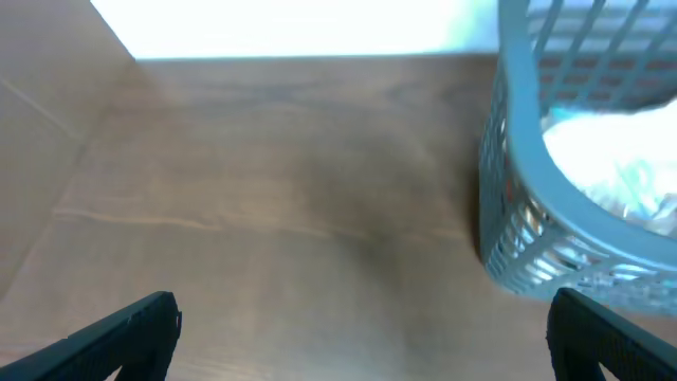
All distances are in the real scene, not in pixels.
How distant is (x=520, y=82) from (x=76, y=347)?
22.8cm

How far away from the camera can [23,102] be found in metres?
0.486

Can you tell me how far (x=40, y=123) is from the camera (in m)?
0.512

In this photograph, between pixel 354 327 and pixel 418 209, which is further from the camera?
pixel 418 209

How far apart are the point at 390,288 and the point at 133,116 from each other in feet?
1.752

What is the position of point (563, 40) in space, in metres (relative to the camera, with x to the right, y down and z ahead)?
(0.234, -0.158, 0.357)

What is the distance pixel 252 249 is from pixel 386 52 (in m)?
0.413

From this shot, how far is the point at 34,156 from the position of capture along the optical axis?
50.5cm

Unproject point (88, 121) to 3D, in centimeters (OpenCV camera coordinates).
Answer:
(-44.0, -12.2, 59.2)

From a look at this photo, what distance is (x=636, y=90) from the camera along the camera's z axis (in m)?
0.403

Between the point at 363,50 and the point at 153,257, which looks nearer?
the point at 153,257

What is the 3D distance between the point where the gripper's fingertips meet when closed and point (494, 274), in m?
0.331

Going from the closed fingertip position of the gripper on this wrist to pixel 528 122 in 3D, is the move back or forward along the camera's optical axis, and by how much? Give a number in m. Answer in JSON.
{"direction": "forward", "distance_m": 0.091}

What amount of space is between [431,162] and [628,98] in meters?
0.248

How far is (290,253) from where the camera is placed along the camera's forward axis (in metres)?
0.458

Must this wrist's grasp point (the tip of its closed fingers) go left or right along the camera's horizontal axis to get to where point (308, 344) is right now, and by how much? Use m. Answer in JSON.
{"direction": "left", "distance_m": 0.037}

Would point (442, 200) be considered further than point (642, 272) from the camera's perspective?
Yes

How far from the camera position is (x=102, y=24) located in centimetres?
61.4

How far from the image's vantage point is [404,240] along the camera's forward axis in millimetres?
450

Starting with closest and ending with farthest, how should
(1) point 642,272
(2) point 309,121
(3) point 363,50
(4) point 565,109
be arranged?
(1) point 642,272 < (4) point 565,109 < (2) point 309,121 < (3) point 363,50

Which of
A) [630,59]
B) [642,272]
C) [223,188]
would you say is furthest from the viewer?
[223,188]

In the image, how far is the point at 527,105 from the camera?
7.57 inches

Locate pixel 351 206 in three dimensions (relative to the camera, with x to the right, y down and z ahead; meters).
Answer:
(0.015, 0.022, 0.481)

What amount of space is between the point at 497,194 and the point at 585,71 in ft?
0.669

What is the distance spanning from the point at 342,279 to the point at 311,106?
296mm

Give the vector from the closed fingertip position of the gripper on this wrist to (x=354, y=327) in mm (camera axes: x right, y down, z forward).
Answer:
(18, 128, 310)

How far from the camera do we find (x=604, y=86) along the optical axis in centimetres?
40.4
